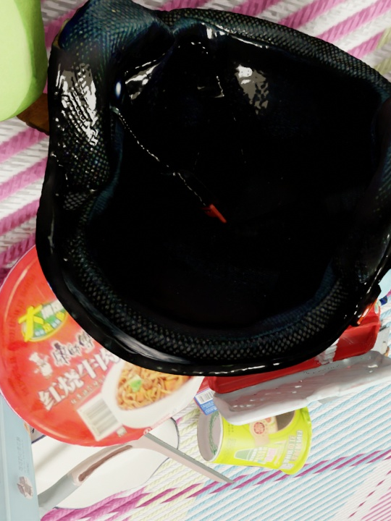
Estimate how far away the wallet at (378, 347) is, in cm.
91.9
